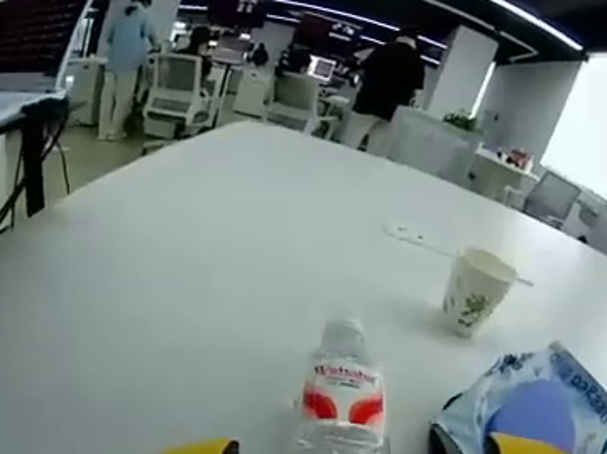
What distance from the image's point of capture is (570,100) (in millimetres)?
3383

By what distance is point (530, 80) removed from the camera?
4.500m

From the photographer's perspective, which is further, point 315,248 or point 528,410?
point 315,248

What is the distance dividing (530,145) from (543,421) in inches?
200.93

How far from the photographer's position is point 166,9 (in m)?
4.592

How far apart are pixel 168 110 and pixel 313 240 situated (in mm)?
2611

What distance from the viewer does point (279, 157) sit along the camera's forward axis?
79.3cm

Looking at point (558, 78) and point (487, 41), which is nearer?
point (558, 78)

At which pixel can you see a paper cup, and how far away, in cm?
(479, 289), 31.5 cm

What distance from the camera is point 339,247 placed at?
46.3 centimetres

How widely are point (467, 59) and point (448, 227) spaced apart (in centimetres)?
552.5

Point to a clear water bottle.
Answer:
(337, 443)

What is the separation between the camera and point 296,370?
0.848ft

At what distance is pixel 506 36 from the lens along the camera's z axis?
437.0cm

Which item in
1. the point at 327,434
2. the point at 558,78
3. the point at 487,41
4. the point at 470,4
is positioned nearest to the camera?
the point at 327,434

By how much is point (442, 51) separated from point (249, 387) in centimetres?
654.2

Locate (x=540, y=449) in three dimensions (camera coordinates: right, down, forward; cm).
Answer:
(6.0, 5.6, 6.4)

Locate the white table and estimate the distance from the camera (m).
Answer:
(147, 289), 0.304 m

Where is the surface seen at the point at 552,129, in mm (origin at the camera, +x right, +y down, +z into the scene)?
(3109, -1425, 3703)

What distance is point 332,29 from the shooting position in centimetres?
307.1
